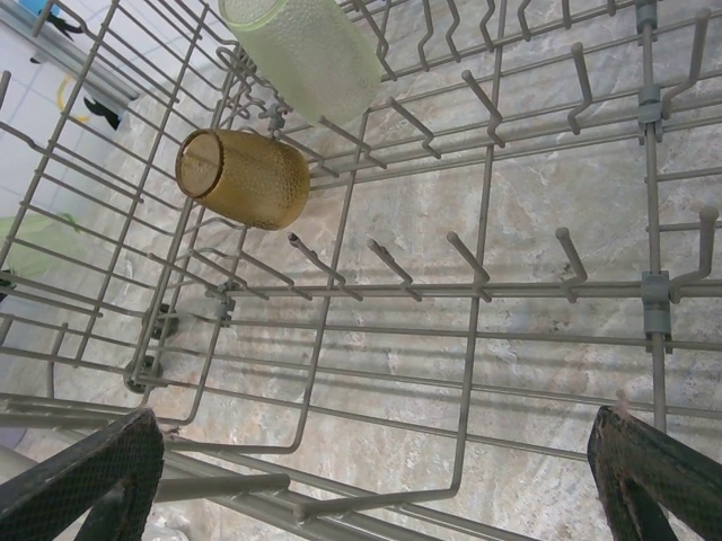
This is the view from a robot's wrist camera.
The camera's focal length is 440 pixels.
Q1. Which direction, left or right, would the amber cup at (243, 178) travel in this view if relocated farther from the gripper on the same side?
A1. left

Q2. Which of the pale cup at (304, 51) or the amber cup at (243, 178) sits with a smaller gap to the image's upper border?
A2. the pale cup

